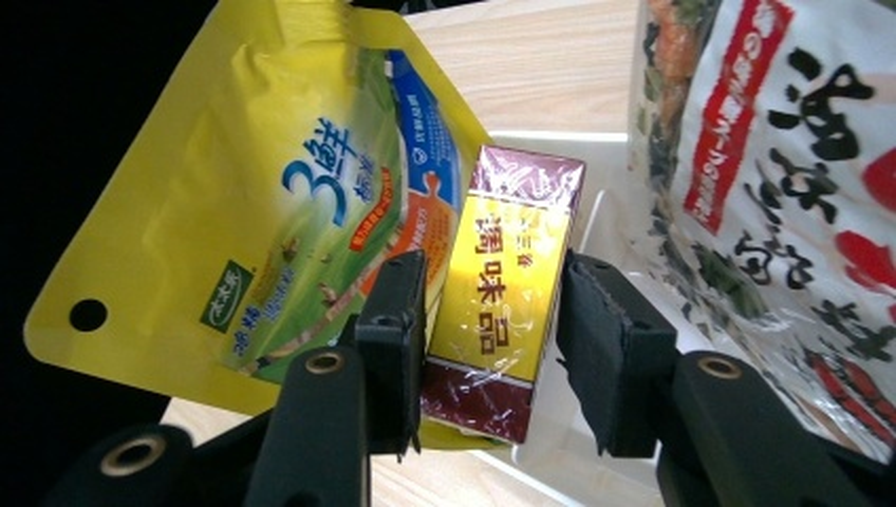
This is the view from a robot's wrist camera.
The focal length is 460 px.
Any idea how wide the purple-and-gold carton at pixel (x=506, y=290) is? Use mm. About 23 millimetres, judging by the image.
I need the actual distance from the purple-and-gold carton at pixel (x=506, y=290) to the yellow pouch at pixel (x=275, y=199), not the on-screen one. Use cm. About 7.2 centimetres.
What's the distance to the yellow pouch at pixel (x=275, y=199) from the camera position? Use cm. The yellow pouch at pixel (x=275, y=199) sits about 12.8 centimetres away.
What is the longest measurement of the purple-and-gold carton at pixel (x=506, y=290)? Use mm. Best guess, 59 millimetres.
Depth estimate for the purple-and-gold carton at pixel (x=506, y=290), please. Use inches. It's 3.7 inches away.
